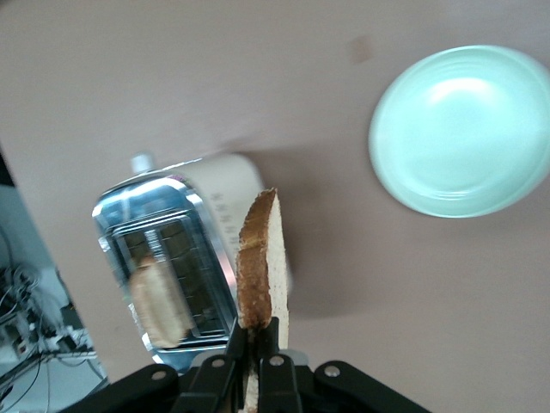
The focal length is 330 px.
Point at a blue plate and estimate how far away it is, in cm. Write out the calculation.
Position in the image: (459, 144)
Edge pixels: (459, 47), (459, 217)
Span in pixels = 217 - 47 = 170 px
True span ≈ 20.0 cm
Depth = focal length · true span / span in pixels = 330 · 20.0 / 170 = 38.8 cm
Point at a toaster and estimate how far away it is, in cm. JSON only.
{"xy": [178, 214], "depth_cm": 34.5}
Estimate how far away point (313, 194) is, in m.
0.489
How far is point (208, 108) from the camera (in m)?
0.497
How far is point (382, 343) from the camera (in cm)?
52.6
